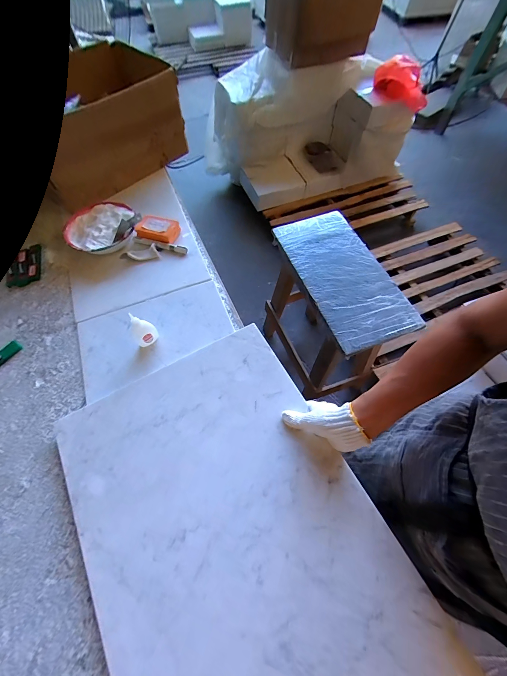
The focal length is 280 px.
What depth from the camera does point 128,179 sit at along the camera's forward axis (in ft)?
2.620

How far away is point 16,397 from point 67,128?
61.4 centimetres

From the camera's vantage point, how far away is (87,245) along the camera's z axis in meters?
0.631

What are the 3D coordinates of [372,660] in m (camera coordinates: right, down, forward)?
(0.149, 0.402, 0.343)

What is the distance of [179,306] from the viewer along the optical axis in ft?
2.002

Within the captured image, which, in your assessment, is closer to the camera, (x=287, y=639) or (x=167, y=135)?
(x=287, y=639)

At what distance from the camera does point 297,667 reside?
0.339 meters

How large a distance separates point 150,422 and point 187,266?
36.7 centimetres

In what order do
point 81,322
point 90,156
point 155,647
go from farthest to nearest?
point 90,156
point 81,322
point 155,647

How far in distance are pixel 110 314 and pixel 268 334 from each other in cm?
97.2

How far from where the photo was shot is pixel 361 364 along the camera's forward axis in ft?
3.490

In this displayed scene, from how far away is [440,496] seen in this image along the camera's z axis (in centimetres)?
32.7

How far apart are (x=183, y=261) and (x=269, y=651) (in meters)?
0.688

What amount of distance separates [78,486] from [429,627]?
1.722 ft

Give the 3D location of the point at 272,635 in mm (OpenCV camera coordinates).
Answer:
(24, 382, 353)

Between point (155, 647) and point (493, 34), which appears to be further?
point (493, 34)

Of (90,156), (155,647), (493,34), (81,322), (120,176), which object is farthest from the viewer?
(493,34)

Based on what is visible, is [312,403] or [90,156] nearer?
[312,403]

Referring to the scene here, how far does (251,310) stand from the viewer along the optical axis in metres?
1.497

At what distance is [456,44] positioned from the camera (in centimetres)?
156.6

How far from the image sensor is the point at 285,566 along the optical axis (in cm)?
38.3

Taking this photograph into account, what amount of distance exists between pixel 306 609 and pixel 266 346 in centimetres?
38.7

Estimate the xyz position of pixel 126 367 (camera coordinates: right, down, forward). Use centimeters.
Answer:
(-24.6, 5.6, 53.3)
